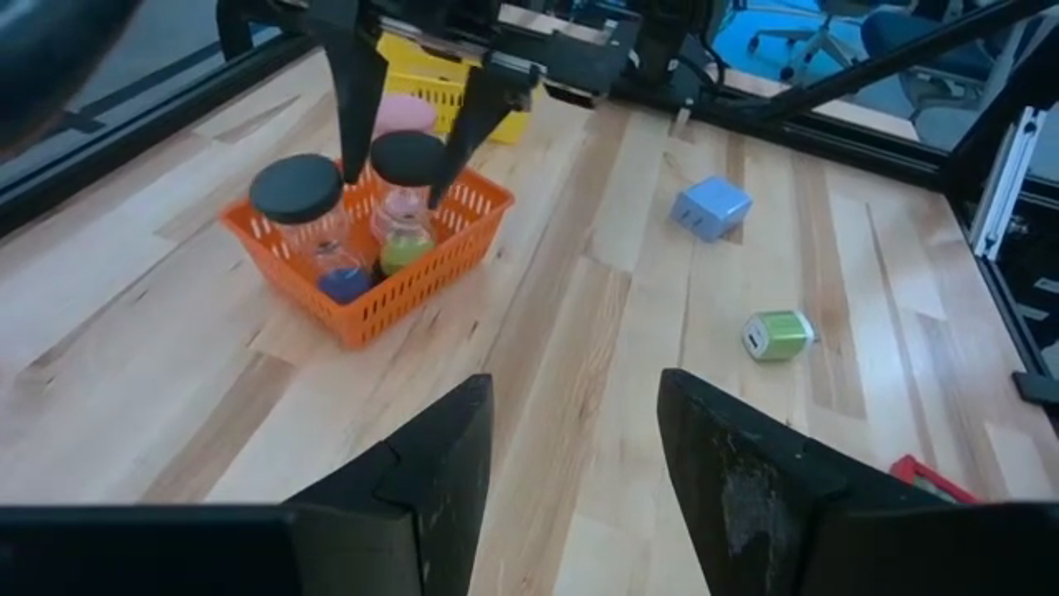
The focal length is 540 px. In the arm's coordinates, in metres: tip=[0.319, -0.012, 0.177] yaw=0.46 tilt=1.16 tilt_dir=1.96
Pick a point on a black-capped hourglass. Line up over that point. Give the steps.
Black-capped hourglass: pixel (406, 209)
Where the gripper would land: below the picture
Gap right in the picture ≈ -0.072 m
Gap up in the picture ≈ 0.213 m
Picture right, in the arm's axes = (cos(yaw), sin(yaw)) = (cos(0.46), sin(0.46)) = (0.896, 0.444)
Picture up, in the arm's axes = (-sin(yaw), cos(yaw)) = (-0.444, 0.896)
Move = gap right · picture right + gap up · picture up = -0.072 · (0.896, 0.444) + 0.213 · (-0.444, 0.896) = (-0.159, 0.159) m
New position = tip + move = (0.319, -0.012) + (-0.159, 0.159) = (0.160, 0.147) m
Distance to move = √((-0.159)² + 0.159²) = 0.225 m
Already lined up (within 0.02 m)? 0.225 ≥ 0.02, so no
